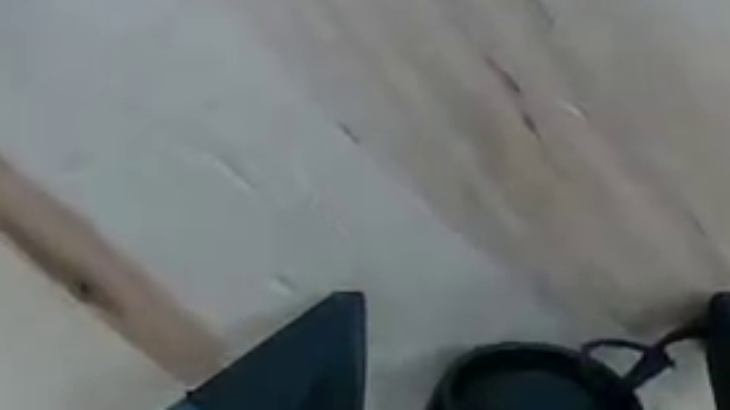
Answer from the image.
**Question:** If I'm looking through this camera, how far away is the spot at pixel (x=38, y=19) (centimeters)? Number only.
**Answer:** 11.9

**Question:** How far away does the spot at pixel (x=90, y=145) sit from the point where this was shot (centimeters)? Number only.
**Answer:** 12.4

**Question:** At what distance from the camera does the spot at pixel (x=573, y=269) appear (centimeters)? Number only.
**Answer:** 11.7

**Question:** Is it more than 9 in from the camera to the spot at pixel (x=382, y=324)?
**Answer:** No

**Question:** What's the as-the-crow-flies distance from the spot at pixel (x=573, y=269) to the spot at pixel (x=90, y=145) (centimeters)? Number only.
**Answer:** 7.0

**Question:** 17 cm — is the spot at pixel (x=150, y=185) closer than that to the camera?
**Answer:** Yes

